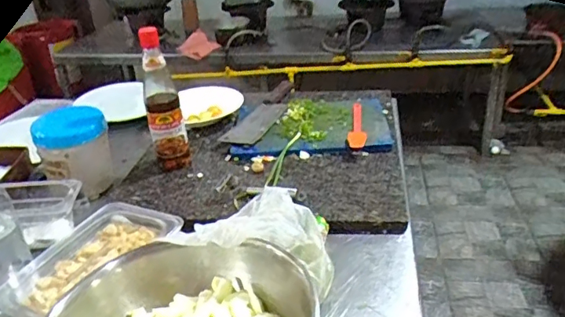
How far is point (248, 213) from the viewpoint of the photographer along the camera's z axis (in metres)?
0.81

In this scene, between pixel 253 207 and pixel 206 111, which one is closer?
pixel 253 207

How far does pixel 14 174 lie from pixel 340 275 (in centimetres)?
70.8

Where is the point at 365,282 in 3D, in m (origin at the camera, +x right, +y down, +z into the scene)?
(0.127, 0.190, 0.789)

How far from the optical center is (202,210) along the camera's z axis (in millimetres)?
954

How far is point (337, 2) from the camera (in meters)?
2.58

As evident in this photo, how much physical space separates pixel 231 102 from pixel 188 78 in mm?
1551

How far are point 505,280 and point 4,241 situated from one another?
74.75 inches

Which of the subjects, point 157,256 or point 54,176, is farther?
point 54,176

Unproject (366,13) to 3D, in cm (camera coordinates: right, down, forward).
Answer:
(38.1, -66.0, 235.2)

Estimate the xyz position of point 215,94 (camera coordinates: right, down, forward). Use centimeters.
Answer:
(-16.3, -15.6, 125.5)

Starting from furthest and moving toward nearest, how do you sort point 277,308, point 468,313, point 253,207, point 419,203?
point 419,203
point 468,313
point 253,207
point 277,308

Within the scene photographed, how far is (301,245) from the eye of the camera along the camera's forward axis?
743mm

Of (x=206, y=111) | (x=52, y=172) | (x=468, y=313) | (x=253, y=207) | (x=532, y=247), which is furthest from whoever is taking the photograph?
(x=532, y=247)

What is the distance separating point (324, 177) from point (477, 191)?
202.4cm

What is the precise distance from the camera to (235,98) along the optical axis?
1.27 m

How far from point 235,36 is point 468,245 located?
1515 millimetres

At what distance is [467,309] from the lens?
77.31 inches

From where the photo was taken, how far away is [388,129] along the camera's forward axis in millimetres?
1147

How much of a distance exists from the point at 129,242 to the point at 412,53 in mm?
2141

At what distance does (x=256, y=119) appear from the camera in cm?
124.6

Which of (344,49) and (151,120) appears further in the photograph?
(344,49)

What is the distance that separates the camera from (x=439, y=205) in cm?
261.0
